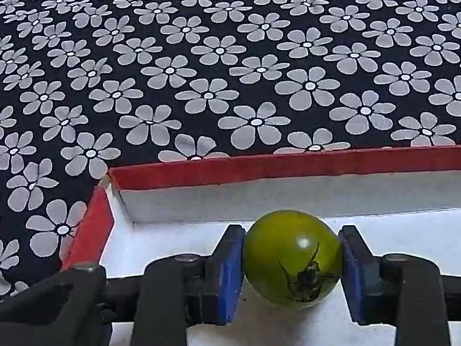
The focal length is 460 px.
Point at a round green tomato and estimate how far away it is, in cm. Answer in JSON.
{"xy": [290, 253], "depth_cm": 13.2}
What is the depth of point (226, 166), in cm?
17.9
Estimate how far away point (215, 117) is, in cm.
26.1
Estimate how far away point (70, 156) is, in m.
0.238
